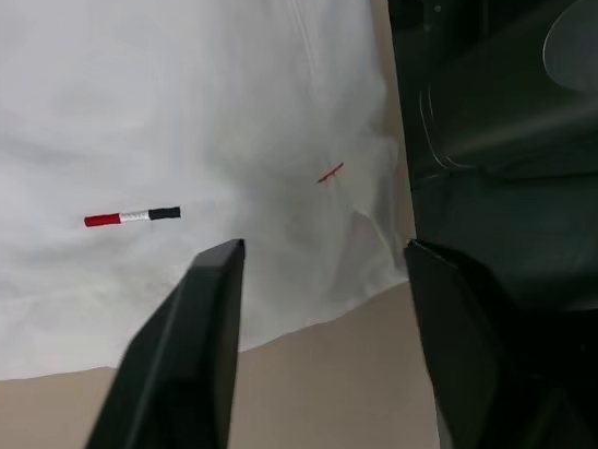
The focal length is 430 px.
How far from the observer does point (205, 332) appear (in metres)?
0.066

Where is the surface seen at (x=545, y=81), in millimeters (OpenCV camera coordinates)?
(143, -83, 255)

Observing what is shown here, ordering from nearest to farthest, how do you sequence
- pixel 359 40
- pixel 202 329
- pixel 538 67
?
pixel 202 329
pixel 359 40
pixel 538 67

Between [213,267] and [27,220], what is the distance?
0.102 meters

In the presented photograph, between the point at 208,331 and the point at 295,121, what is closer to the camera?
the point at 208,331

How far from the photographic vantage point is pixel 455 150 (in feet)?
1.172

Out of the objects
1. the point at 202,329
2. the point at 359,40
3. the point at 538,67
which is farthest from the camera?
the point at 538,67

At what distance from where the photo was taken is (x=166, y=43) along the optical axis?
0.449ft

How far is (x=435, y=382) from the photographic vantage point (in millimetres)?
87

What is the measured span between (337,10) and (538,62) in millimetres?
177

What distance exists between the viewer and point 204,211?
14.2 centimetres

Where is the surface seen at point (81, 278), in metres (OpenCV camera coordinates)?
(-0.077, 0.019, 0.150)

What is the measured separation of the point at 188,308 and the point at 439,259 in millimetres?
50

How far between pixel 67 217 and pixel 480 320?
13.5 centimetres

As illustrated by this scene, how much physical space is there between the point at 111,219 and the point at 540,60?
249 millimetres

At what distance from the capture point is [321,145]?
0.142 m

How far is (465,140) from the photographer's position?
336 millimetres

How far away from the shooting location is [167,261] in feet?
0.483

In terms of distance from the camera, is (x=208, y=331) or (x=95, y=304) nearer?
(x=208, y=331)

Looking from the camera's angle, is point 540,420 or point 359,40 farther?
point 359,40

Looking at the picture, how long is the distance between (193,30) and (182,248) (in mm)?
71

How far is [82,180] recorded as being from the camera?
145 millimetres

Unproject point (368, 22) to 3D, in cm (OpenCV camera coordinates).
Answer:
(2.2, -6.4, 13.7)
